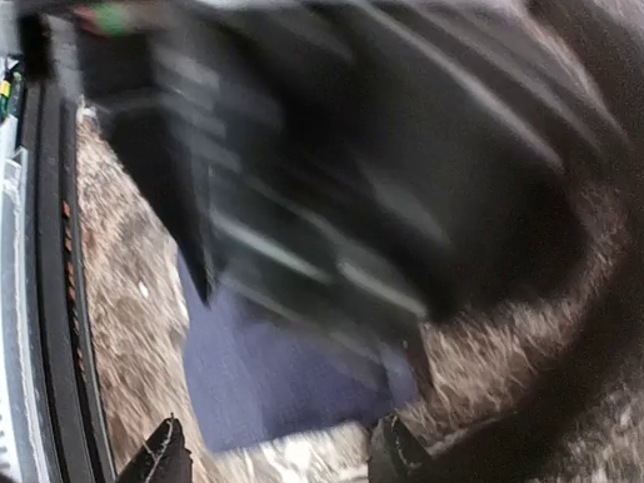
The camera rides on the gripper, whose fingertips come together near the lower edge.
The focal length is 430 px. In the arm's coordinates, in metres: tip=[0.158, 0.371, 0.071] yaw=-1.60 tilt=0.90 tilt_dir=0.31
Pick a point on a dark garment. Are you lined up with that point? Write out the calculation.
Dark garment: pixel (261, 382)
Where the gripper would land if lowered straight down: (341, 440)
Gap right in the image ≈ -0.012 m
Gap up in the image ≈ 0.020 m
Image right, in the arm's axes = (cos(yaw), sin(yaw)) = (cos(-1.60), sin(-1.60)) = (-0.029, -1.000)
Image up, in the arm's axes = (-sin(yaw), cos(yaw)) = (1.000, -0.029)
Move = gap right × image right + gap up × image up = -0.012 × (-0.029, -1.000) + 0.020 × (1.000, -0.029) = (0.020, 0.011) m
Goal = tip + move = (0.158, 0.371) + (0.020, 0.011) = (0.178, 0.382) m
Distance to move = √(0.020² + 0.011²) = 0.023 m
Lined up (within 0.02 m)? 0.023 ≥ 0.02, so no
